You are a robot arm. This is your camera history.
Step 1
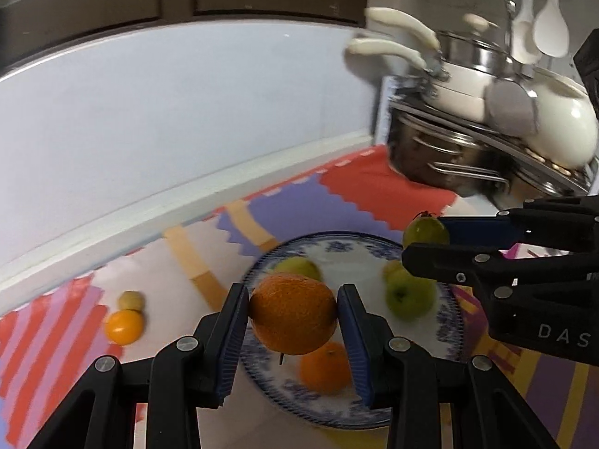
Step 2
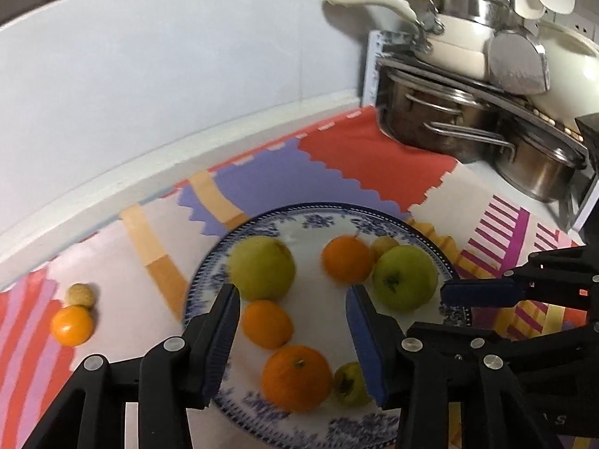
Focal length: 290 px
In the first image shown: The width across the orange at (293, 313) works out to 37 millimeters.
